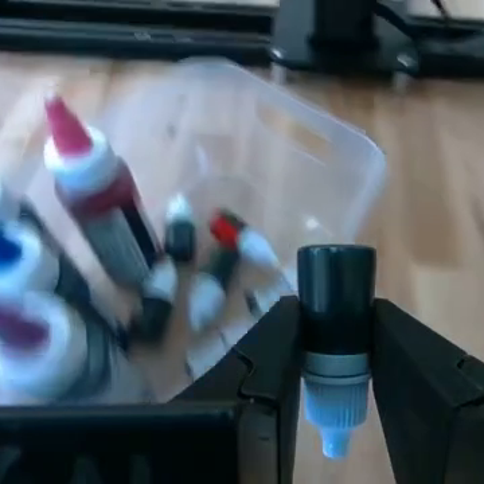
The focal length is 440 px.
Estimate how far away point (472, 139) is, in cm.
34.2
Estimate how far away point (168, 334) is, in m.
0.239
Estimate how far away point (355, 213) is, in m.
0.295
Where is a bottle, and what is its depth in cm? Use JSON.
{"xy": [96, 187], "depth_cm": 19.0}
